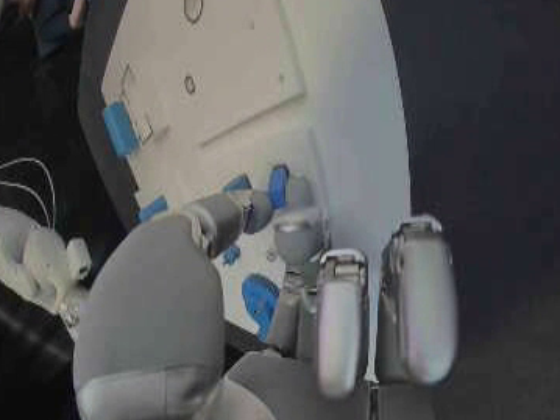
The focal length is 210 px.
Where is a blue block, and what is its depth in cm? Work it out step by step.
Position in the image: (120, 130)
Endpoints: (110, 103), (129, 153)
Apparent size = √((129 − 110)² + (153 − 103)²) = 53 px
Physical size ≈ 6.5 cm
Distance from the camera = focal length × physical size ÷ apparent size = 210 × 6.5 ÷ 53 = 25.8 cm
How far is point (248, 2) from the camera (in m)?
0.097
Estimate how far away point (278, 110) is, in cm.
12.7
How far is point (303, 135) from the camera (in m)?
0.122
